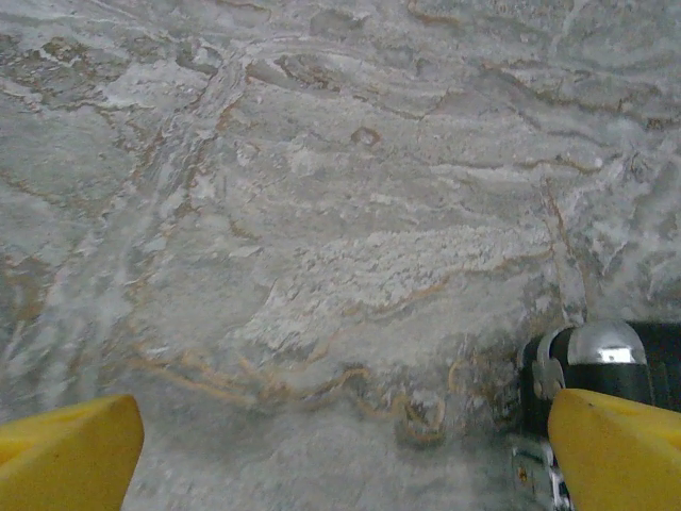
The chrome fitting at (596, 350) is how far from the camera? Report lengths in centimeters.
12.7 centimeters
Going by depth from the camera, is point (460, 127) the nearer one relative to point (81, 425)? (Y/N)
N
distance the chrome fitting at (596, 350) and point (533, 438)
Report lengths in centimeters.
4.4 centimeters
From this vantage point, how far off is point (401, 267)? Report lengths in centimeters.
19.8 centimeters
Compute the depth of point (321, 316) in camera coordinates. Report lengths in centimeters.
19.0 centimeters
